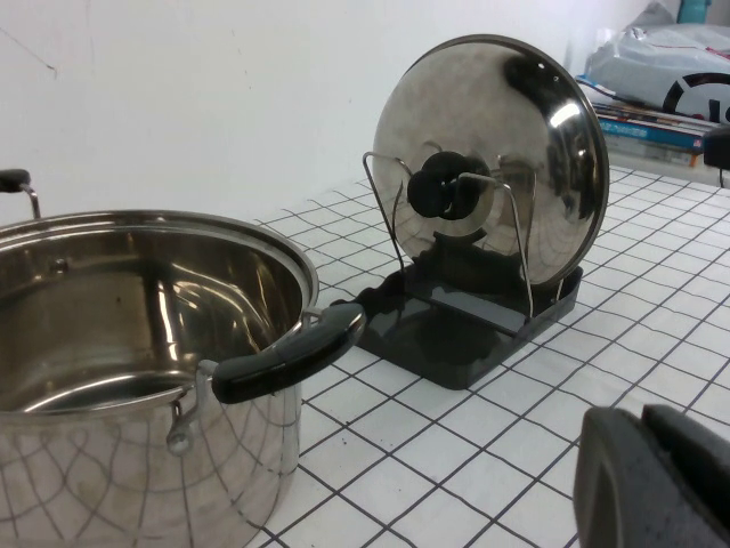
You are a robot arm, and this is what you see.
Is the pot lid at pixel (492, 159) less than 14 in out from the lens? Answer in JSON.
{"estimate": false}
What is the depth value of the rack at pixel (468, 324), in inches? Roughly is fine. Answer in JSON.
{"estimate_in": 23}
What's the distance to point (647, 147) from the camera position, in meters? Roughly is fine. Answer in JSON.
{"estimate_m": 1.09}
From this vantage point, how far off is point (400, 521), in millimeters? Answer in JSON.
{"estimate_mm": 397}
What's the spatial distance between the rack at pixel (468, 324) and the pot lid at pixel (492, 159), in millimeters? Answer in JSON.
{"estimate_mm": 146}
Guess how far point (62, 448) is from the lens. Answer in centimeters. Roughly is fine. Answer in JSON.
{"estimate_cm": 28}
